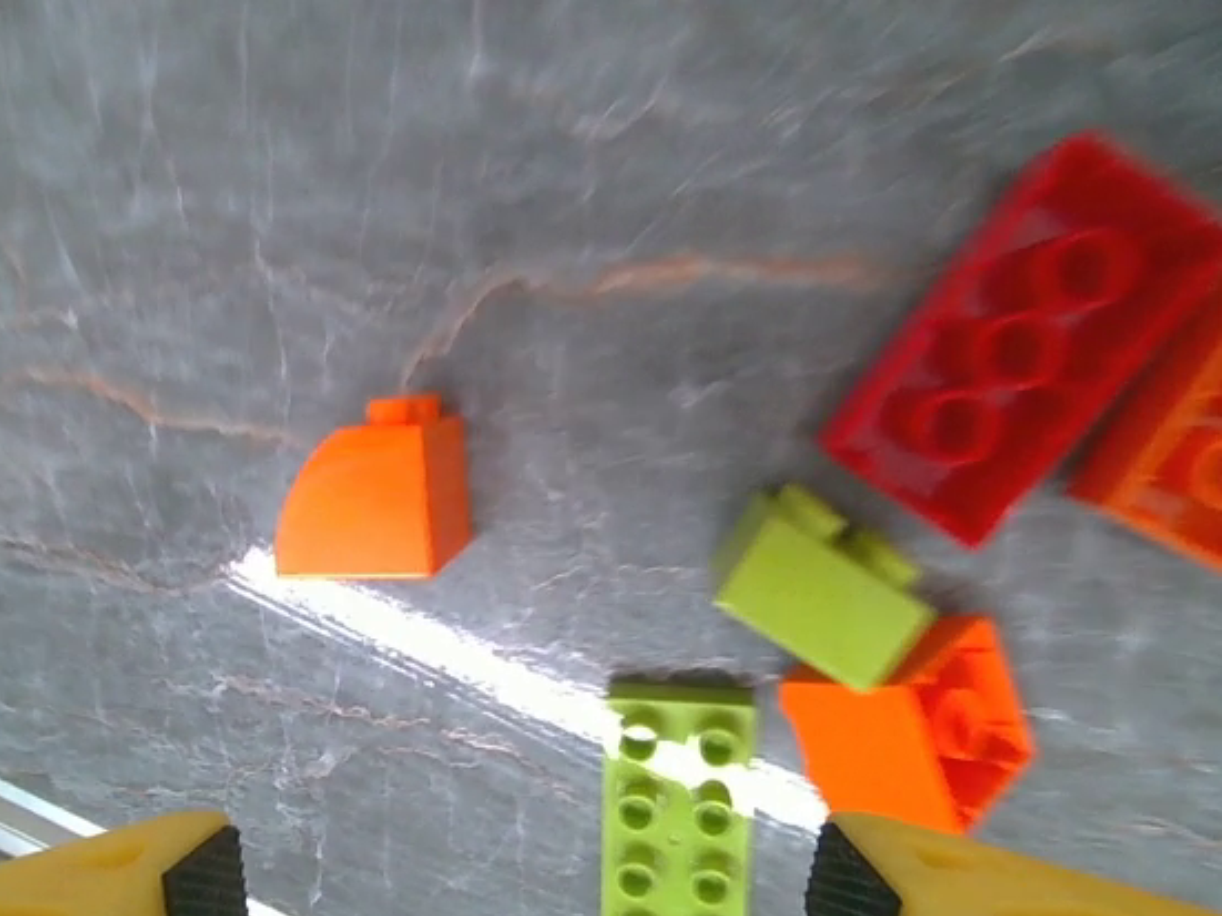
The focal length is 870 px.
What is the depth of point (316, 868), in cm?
21.5
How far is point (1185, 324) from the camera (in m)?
0.15
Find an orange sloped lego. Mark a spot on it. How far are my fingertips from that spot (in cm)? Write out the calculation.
Where the fingertips would meet: pixel (524, 851), depth ≈ 9.3 cm
Orange sloped lego: pixel (375, 504), depth ≈ 16.1 cm
Ahead = object depth − fingertip depth = 16.1 − 9.3 = 6.8 cm
Right of the fingertips ≈ -2.7 cm
Down from the fingertips ≈ -3.9 cm
Distance = √(ahead² + right² + down²) = √(6.8² + (-2.7)² + (-3.9)²) = 8.3 cm
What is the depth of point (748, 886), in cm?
19.5
